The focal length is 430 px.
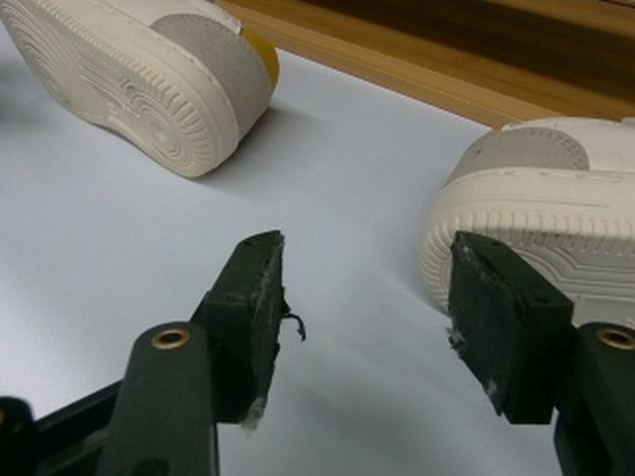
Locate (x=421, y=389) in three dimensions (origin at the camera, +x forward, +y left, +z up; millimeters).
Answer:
(139, -34, -49)

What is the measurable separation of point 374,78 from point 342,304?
163 millimetres

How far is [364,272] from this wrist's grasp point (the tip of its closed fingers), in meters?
0.060

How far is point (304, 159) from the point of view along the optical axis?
22.0cm

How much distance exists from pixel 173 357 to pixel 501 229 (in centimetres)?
9.1

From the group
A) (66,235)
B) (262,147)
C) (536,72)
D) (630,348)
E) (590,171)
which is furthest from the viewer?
(536,72)

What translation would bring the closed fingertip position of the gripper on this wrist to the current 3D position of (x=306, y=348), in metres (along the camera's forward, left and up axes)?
(0.038, 0.016, -0.032)

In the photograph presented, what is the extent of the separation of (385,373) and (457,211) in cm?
5.9

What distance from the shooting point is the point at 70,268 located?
0.178m

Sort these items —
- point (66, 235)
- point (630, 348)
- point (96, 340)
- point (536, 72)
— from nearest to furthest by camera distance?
point (630, 348) < point (96, 340) < point (66, 235) < point (536, 72)

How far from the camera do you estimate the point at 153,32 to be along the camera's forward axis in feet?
0.595

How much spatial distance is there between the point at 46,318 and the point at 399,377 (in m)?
0.131

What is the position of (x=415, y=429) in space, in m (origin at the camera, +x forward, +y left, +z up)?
(0.131, -0.030, -0.059)

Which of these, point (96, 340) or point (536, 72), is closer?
point (96, 340)

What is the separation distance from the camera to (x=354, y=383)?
0.141m

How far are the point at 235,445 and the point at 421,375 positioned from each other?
0.206ft

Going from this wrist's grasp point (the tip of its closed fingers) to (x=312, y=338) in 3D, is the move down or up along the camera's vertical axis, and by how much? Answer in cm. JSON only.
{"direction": "down", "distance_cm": 2.9}

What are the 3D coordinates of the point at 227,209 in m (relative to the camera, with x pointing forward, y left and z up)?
(0.198, 0.041, 0.013)

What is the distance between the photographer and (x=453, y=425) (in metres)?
0.131

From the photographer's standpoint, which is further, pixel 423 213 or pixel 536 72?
pixel 536 72

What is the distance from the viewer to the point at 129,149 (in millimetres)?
230

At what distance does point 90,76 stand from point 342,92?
0.135 metres

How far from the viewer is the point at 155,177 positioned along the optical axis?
214 millimetres

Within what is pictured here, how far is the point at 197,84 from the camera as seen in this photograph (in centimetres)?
17.7

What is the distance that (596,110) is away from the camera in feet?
0.767

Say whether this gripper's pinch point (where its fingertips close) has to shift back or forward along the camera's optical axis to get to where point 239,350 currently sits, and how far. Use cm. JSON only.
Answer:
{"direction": "back", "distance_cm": 3.9}

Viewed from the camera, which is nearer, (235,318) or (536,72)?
(235,318)
